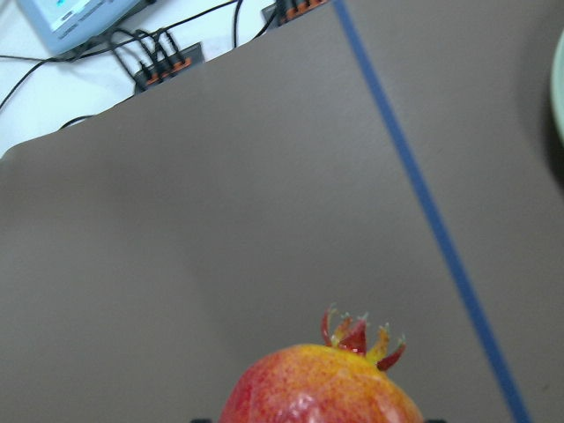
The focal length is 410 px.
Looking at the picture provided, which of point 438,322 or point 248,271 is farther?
point 248,271

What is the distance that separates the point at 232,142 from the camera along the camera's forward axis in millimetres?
357

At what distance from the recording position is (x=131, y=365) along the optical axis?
1.057ft

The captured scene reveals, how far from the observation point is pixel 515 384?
10.42 inches

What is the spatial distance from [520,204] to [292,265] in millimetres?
172

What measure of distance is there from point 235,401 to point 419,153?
24.6cm

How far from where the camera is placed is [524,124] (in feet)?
1.003

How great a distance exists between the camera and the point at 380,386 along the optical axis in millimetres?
129

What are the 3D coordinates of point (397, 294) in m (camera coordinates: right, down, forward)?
(0.083, 0.061, 0.295)

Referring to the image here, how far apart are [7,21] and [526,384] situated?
691 millimetres

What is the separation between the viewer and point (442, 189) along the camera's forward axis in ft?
1.008

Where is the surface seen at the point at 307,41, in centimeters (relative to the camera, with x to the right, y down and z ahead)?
(2.3, -15.2, 36.8)

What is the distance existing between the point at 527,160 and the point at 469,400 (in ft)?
0.573

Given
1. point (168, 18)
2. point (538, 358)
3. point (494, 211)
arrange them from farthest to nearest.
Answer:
point (168, 18) → point (494, 211) → point (538, 358)

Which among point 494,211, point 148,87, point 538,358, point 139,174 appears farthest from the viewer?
point 148,87

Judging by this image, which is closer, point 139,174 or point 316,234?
point 316,234

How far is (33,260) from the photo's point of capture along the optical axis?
0.368 metres

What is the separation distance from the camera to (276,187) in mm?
337

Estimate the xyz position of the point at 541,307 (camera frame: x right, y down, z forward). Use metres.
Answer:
(0.175, 0.066, 0.273)

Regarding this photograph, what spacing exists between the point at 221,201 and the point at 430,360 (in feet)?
0.656

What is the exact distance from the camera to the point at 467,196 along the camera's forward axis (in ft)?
0.991

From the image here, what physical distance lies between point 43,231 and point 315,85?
11.06 inches

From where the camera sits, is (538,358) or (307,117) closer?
(538,358)
